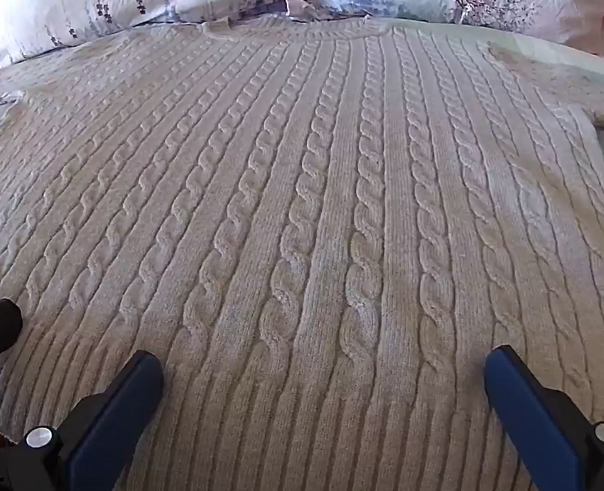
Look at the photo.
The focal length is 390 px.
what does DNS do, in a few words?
translates domain names to IP addresses
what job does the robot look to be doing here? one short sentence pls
It looks like it's about to handle or fold a sweater laid out flat.
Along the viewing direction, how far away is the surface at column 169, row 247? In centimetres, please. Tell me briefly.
Approximately 15.0 cm.
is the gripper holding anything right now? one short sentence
No, the jaws are open with nothing gripped between them.
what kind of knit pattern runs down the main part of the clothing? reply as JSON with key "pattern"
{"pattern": "cable knit"}
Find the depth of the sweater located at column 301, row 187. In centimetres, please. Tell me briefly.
Approximately 17.3 cm.
